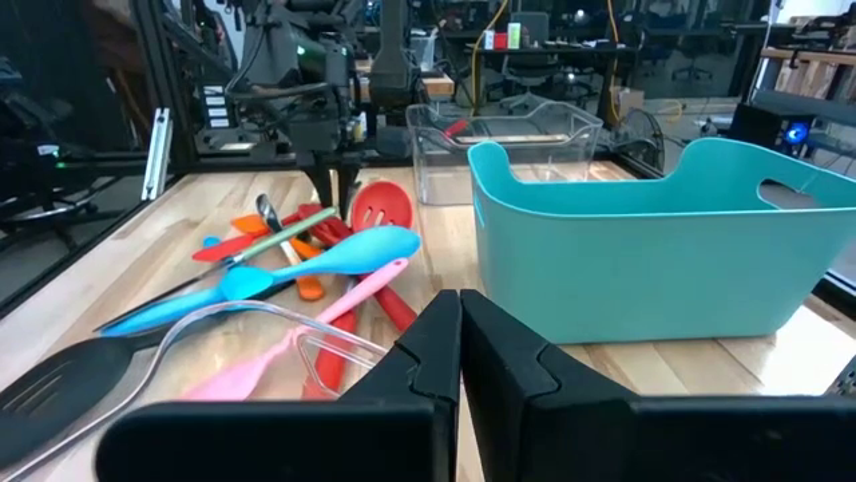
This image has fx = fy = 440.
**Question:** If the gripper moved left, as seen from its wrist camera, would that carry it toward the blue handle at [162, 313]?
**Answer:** yes

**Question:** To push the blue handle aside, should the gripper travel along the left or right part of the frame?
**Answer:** left

